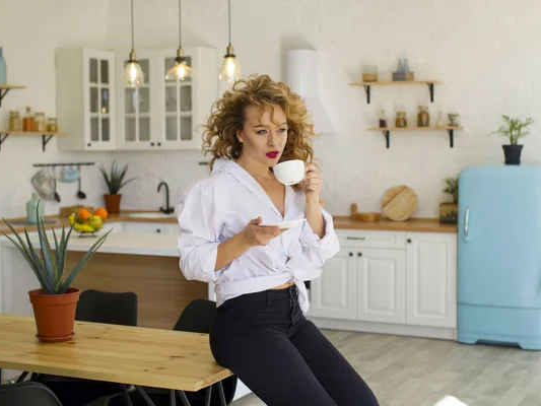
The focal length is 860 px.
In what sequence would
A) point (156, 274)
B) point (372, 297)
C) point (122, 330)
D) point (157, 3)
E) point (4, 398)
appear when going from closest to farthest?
point (4, 398) < point (122, 330) < point (156, 274) < point (372, 297) < point (157, 3)

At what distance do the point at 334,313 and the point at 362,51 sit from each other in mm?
2135

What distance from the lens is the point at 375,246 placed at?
652 centimetres

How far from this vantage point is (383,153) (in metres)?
7.06

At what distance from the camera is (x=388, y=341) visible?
6.36 metres

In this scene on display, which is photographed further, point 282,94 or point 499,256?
point 499,256

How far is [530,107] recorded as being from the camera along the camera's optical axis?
21.4 feet

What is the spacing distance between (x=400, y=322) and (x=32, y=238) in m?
2.77

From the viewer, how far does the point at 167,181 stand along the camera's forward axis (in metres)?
7.94

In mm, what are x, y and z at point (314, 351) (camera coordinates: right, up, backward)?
(135, -460, -2671)

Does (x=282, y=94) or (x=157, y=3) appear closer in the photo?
(x=282, y=94)

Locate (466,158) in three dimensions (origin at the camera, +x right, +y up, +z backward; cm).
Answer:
(153, 34, -676)

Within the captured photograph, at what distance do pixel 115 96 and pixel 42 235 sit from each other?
15.2 ft

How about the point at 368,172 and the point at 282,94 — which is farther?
the point at 368,172

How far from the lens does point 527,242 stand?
19.7 feet

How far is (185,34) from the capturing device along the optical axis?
7758mm

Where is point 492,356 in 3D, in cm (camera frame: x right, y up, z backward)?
(151, -104, -587)

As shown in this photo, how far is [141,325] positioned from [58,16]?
11.0ft

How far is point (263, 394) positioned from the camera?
8.26ft

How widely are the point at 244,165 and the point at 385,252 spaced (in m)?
3.76

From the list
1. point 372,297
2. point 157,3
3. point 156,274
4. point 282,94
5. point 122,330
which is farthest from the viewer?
point 157,3

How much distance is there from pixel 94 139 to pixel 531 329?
3931 millimetres

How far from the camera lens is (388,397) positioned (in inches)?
192
